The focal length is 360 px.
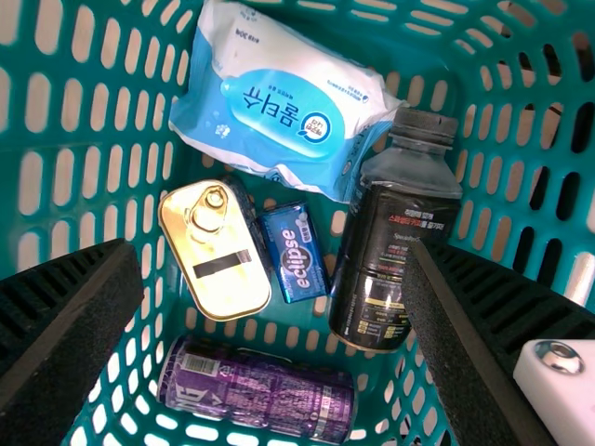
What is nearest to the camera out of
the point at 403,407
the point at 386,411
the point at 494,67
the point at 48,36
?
the point at 48,36

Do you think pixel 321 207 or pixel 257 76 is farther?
pixel 321 207

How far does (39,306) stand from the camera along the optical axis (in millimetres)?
82

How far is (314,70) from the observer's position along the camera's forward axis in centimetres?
22.1

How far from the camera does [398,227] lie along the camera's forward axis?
8.76 inches

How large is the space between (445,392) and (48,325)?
0.090m

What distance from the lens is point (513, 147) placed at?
0.655ft

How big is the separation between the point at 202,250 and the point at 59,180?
4.25 inches

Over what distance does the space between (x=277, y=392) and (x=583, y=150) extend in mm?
248

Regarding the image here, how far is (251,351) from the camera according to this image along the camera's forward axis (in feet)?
0.990

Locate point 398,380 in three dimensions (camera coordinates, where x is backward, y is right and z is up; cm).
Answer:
(-29.3, 8.2, -13.3)

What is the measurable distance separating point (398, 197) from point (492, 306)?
0.140 m

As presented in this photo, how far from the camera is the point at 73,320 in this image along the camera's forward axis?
7.9 cm

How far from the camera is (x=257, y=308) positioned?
10.22 inches

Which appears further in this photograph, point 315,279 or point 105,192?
point 315,279

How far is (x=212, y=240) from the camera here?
0.820 ft

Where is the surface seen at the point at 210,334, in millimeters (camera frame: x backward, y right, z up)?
(-322, -77, -105)

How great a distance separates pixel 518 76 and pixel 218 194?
190mm

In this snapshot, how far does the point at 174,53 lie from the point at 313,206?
0.478 feet

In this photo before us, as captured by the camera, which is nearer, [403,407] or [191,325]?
[403,407]

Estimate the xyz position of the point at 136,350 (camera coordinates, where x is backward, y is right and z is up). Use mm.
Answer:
(-264, -118, -98)

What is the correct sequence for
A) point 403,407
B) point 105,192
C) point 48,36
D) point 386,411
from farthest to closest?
point 386,411, point 403,407, point 105,192, point 48,36

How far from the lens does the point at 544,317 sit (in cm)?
7.7
